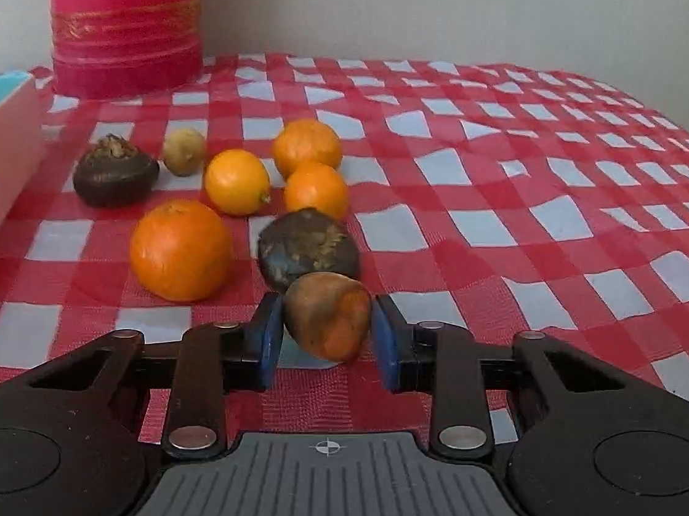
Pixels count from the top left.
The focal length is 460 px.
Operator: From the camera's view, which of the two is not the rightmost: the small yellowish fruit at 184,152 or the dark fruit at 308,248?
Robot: the small yellowish fruit
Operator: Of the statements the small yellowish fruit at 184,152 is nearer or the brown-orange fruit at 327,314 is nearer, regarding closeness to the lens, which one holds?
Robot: the brown-orange fruit is nearer
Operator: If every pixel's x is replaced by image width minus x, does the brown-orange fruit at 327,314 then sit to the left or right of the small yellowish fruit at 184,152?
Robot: left
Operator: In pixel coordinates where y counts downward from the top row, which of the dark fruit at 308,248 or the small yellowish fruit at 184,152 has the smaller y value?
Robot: the small yellowish fruit
